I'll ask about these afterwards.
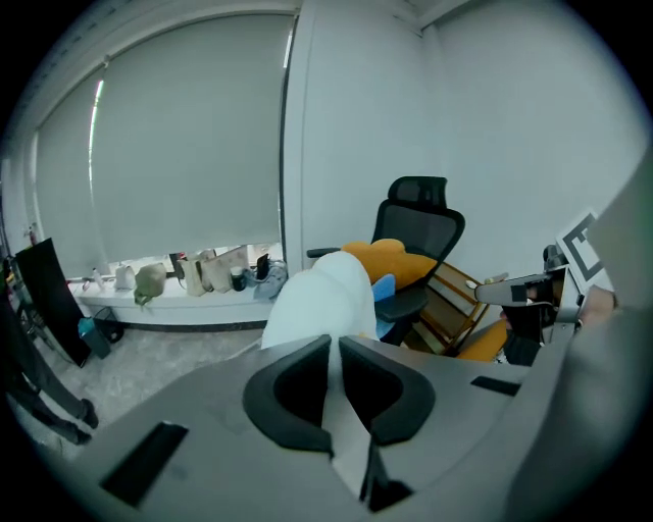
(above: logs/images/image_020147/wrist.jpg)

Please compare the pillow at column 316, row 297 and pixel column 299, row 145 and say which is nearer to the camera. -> the pillow at column 316, row 297
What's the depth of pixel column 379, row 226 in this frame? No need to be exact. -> 911 mm
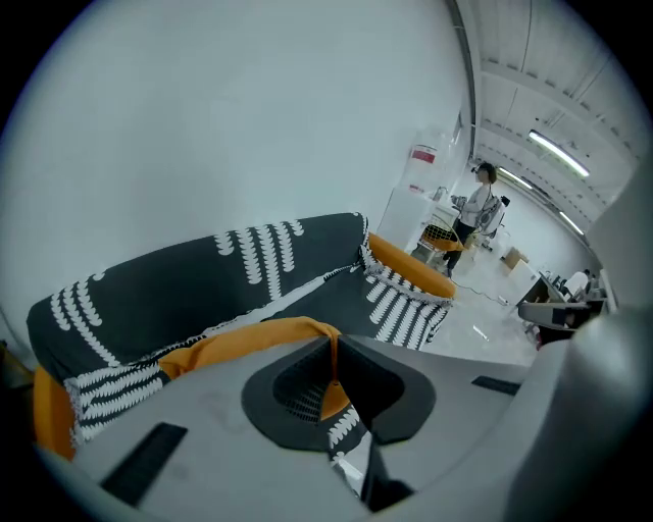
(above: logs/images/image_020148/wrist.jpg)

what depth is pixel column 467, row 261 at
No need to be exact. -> 2096 mm
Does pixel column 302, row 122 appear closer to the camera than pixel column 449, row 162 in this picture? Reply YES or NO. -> YES
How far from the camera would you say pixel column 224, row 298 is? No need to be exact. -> 432 mm
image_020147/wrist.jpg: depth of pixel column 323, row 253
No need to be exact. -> 851 mm
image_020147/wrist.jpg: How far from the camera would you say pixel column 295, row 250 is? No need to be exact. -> 907 mm
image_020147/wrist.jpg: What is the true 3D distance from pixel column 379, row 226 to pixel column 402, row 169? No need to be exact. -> 416 mm
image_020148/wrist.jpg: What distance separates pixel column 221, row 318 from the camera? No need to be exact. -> 441 mm
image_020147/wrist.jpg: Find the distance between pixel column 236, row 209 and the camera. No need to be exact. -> 891 mm
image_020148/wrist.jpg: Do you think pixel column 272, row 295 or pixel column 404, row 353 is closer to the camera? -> pixel column 404, row 353
